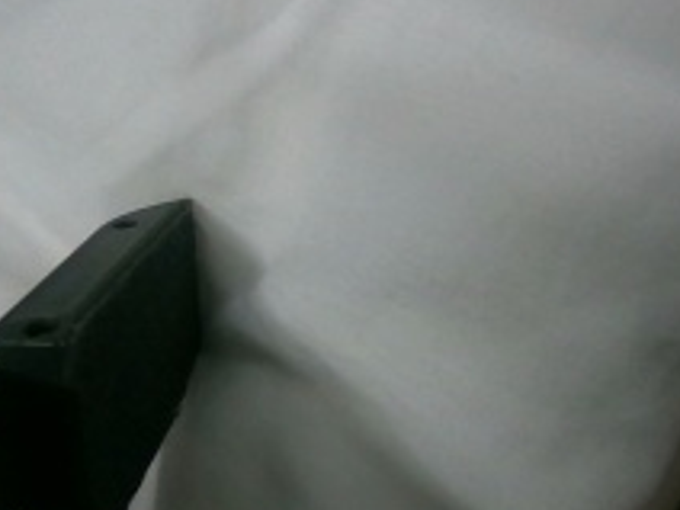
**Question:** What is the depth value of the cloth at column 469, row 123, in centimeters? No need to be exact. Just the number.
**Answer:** 8

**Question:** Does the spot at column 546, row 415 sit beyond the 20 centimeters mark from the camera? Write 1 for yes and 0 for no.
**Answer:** 0

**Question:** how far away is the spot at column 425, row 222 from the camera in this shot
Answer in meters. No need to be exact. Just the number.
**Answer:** 0.09

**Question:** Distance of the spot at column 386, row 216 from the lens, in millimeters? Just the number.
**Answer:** 89

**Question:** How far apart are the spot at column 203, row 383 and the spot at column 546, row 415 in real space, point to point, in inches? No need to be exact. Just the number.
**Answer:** 2

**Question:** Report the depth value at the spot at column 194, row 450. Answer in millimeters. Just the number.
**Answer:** 99

